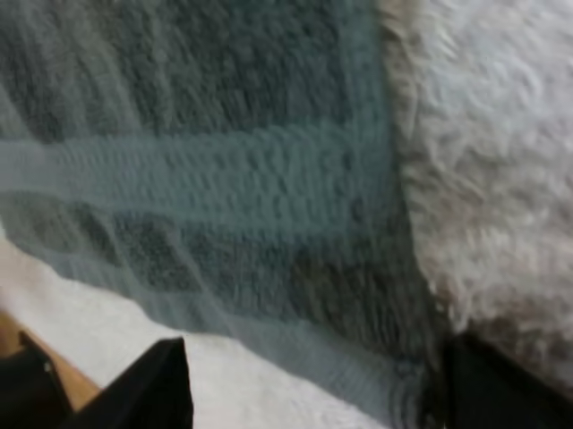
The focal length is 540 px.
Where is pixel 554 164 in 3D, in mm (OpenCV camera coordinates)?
(36, -8, 76)

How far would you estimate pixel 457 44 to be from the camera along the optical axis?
0.259ft

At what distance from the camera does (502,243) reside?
87 millimetres

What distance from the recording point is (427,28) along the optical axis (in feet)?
0.266

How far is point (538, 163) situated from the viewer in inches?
3.05

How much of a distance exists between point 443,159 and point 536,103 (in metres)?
0.017

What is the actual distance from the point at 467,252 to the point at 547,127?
2.6cm

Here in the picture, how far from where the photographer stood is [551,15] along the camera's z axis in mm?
69

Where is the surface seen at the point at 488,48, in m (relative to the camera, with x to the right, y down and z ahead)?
(0.027, -0.024, 0.076)

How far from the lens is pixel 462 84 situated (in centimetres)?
8.1

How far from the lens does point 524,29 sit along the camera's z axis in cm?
7.2

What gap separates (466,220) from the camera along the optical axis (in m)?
0.090

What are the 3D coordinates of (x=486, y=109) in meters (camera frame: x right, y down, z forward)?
(0.028, -0.016, 0.079)

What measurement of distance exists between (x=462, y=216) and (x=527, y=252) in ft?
0.037

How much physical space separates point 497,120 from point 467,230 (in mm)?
20

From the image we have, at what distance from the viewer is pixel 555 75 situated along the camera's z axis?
72 mm
